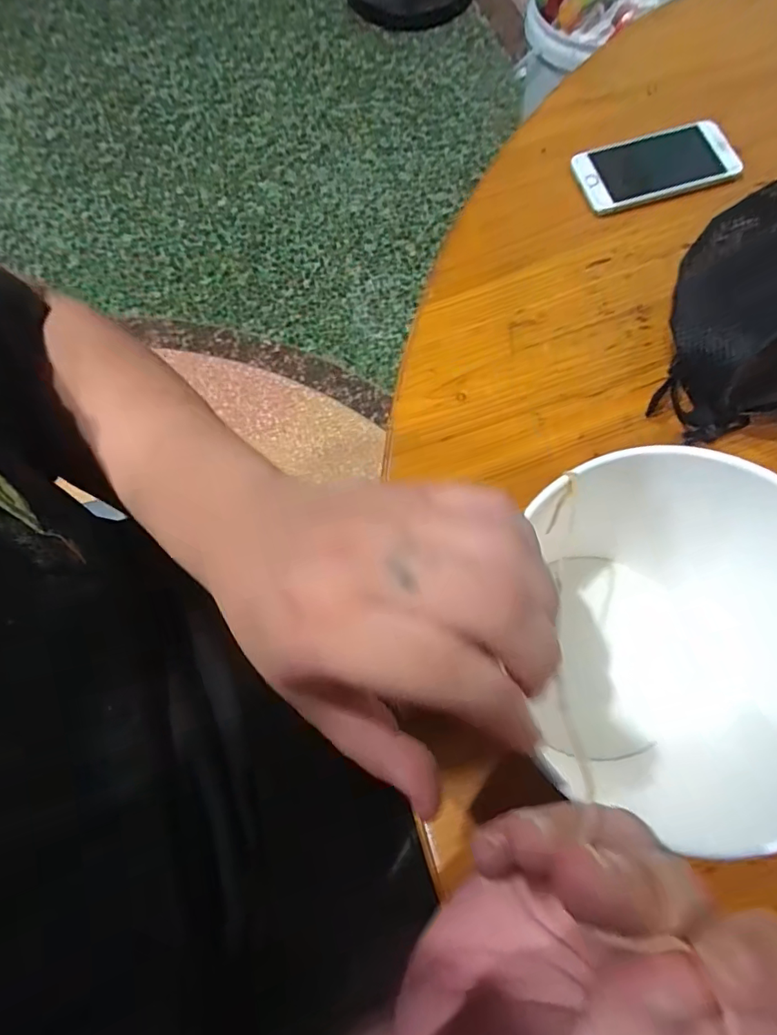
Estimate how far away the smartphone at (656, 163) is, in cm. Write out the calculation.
Edge pixels: (579, 188), (733, 148)
True size across the line of sight: about 13.4 cm
Size in the image = sqrt((733 - 579)^2 + (188 - 148)^2) = 159 px
Focal length: about 490 px
Distance from the camera = focal length * true size / size in the image = 490 * 13.4 / 159 = 41.3 cm
